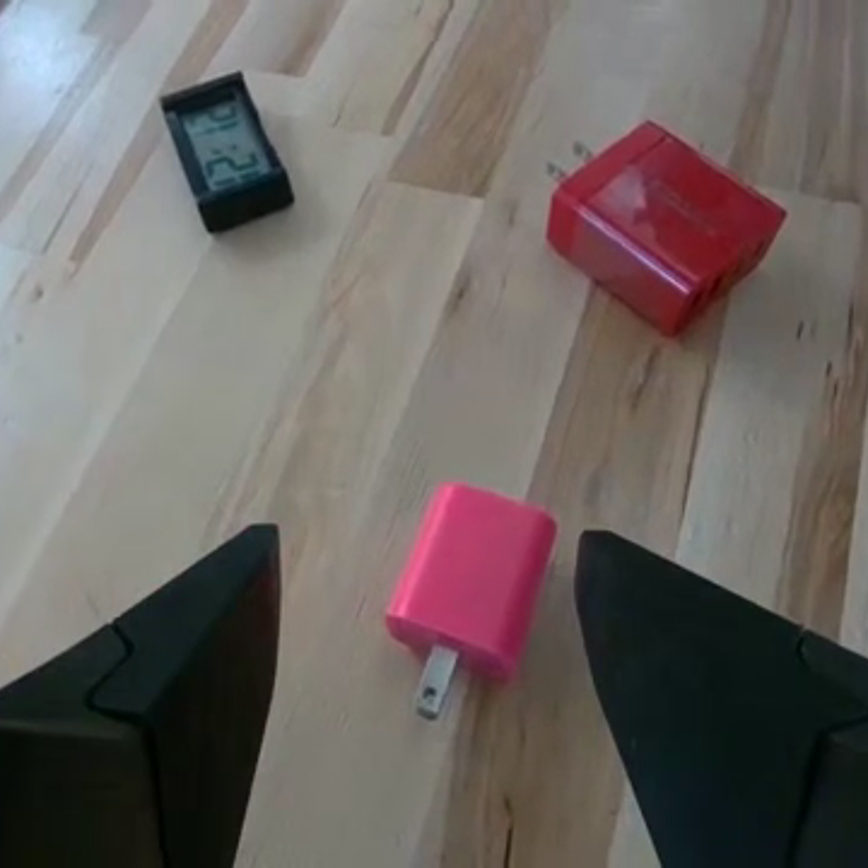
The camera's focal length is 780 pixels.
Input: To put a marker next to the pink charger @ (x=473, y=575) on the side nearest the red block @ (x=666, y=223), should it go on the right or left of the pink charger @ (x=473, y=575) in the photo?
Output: right
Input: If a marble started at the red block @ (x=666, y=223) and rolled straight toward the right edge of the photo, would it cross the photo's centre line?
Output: no
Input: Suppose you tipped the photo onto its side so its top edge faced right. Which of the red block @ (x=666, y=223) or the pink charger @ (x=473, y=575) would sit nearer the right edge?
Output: the red block
